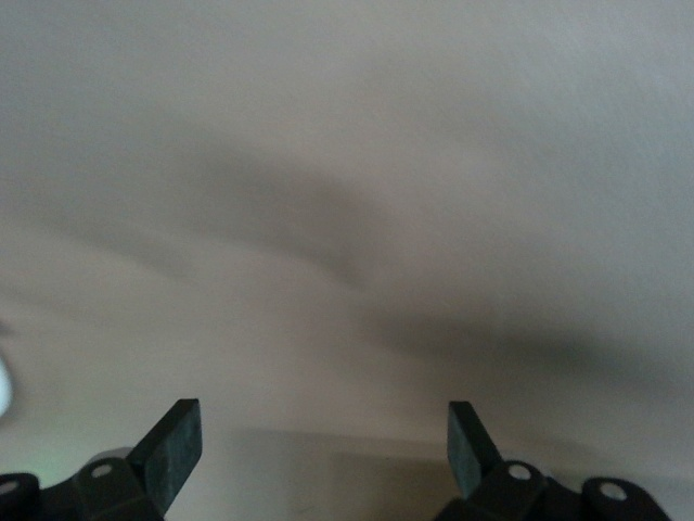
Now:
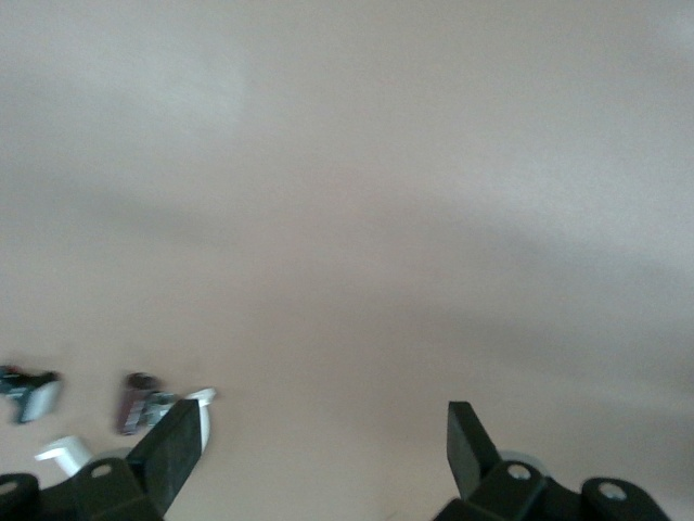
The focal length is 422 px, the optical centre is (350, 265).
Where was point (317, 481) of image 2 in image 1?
hidden
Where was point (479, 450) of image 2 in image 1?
on the gripper
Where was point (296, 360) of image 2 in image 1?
[122, 294]
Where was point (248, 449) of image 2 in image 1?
[76, 411]
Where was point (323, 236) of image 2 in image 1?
[129, 31]
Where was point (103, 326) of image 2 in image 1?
out of view
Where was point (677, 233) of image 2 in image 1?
out of view
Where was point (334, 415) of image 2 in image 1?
[203, 384]
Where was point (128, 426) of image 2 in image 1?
out of view
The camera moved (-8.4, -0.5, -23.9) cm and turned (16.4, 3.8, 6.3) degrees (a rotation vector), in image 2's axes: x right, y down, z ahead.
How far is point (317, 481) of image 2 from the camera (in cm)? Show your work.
In image 1: hidden, so can't triangulate
Depth ≈ 49.9 cm
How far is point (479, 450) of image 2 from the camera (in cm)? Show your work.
In image 1: it moves with the camera, so can't triangulate
Depth ≈ 11.7 cm
